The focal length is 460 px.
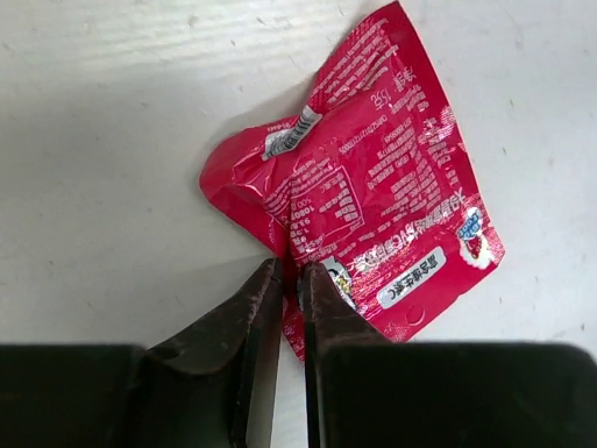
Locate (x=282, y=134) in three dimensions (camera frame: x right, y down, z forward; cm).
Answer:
(-0.5, -2.6, 13.4)

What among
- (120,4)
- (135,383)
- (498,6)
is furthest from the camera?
(498,6)

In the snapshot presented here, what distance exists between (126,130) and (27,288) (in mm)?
54

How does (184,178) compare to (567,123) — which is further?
(567,123)

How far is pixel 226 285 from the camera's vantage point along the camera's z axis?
0.495 feet

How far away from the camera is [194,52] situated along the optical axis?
0.430 ft

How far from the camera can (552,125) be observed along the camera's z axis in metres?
0.172

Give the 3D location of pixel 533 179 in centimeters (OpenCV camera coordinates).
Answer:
(9.2, -1.7, 17.6)

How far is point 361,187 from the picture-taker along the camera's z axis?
0.144 m

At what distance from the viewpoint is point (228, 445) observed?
6.2cm

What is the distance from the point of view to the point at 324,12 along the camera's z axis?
0.138 meters

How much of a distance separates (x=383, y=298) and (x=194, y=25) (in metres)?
0.105

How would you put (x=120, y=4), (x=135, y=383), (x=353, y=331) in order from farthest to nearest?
(x=120, y=4) → (x=353, y=331) → (x=135, y=383)

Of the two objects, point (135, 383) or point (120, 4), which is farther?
point (120, 4)

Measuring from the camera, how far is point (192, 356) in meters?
0.073

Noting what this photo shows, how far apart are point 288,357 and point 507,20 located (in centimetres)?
14.1

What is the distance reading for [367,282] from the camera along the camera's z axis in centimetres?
15.5

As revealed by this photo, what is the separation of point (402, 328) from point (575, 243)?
90 millimetres

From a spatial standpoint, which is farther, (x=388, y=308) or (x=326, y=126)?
(x=388, y=308)

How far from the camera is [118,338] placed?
5.69 inches

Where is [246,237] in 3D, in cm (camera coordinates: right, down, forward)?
(-1.7, 0.5, 14.9)

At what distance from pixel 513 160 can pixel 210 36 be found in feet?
0.389

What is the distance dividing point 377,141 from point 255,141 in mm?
39
